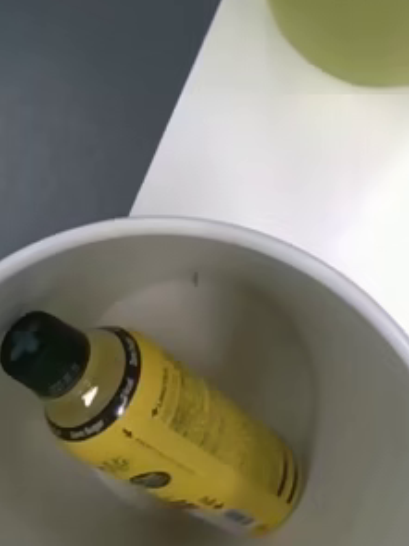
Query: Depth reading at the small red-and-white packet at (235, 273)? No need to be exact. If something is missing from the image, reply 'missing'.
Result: missing
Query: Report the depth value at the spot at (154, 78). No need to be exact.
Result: 19 inches
